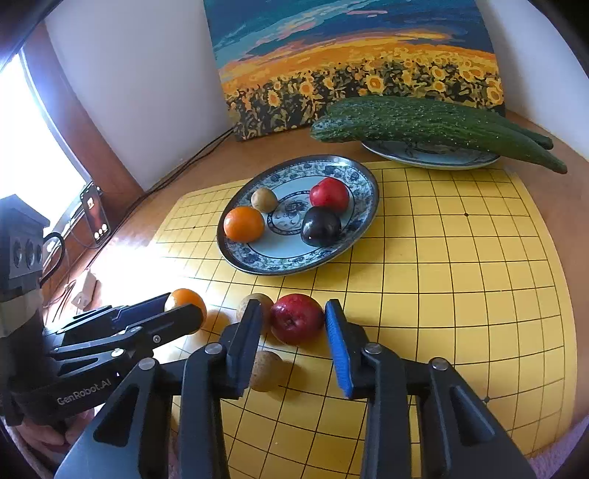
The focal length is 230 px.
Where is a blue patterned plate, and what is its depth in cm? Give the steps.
Location: (257, 258)
Opposite edges: (218, 247), (377, 183)
Apparent span = √((377 - 218)² + (247 - 183)²) = 171 px
Physical span ≈ 14.3 cm
Distance = focal length × physical span / apparent span = 230 × 14.3 / 171 = 19.2 cm
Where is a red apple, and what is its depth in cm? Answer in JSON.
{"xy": [297, 318], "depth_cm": 11.2}
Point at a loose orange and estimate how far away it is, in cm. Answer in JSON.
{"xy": [184, 298], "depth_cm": 14.3}
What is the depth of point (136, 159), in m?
0.42
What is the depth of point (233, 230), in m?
0.18
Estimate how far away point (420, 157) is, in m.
0.19
